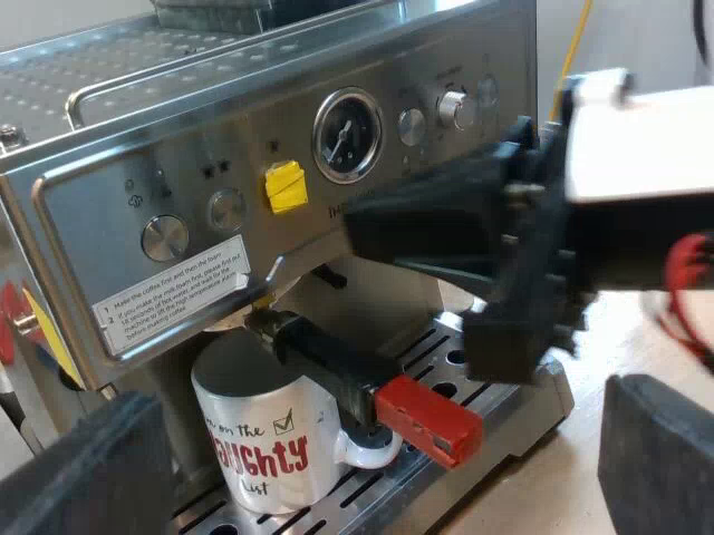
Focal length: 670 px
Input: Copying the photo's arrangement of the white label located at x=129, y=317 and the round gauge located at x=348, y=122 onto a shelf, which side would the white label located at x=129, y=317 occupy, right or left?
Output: left
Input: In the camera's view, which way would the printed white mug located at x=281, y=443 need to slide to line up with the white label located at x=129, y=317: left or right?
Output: left
